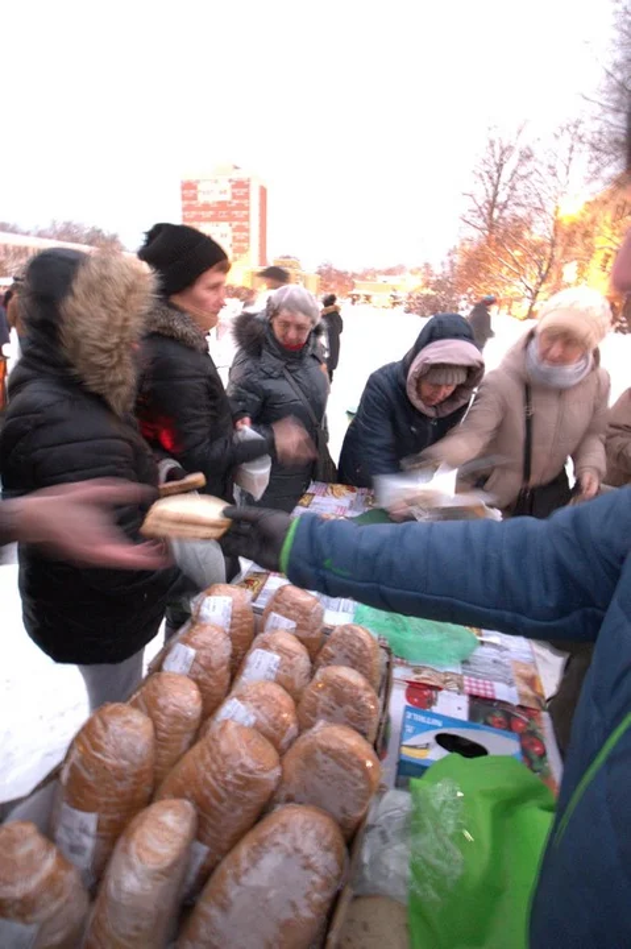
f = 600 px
**Now determine: the green plastic bag at <419, 637> or the pink knit hat at <577, 315>, which is farther from the camera?**
The pink knit hat.

**depth of the surface at <36, 566>**
1.27 m.

**For this image, determine the depth of the black knit hat at <179, 255>.**
1.57 m.

**Looking at this photo, what's the depth of the surface at <368, 592>?**
0.96 m.

